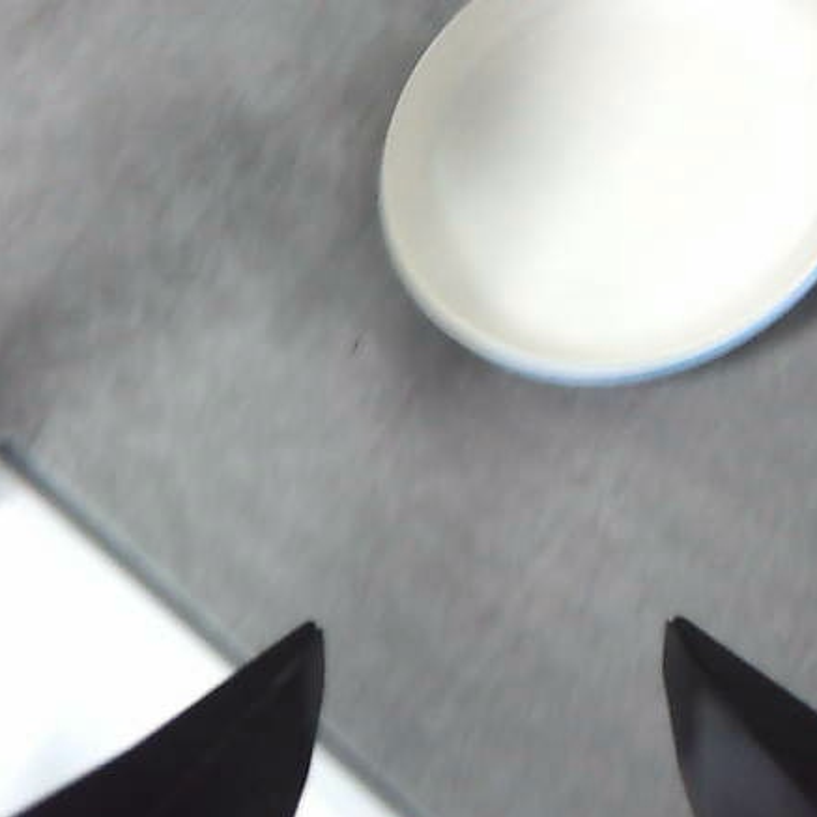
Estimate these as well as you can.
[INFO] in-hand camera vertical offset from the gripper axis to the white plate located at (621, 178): 0.048 m up
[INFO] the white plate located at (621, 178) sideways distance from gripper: 0.057 m to the right
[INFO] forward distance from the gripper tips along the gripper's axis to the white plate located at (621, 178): 0.283 m
